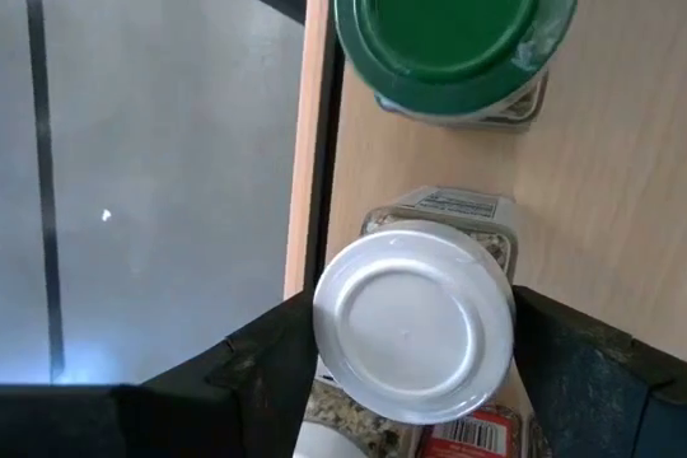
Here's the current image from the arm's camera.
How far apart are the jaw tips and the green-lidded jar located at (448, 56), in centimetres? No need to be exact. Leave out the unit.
6
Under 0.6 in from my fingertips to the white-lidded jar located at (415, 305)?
nope
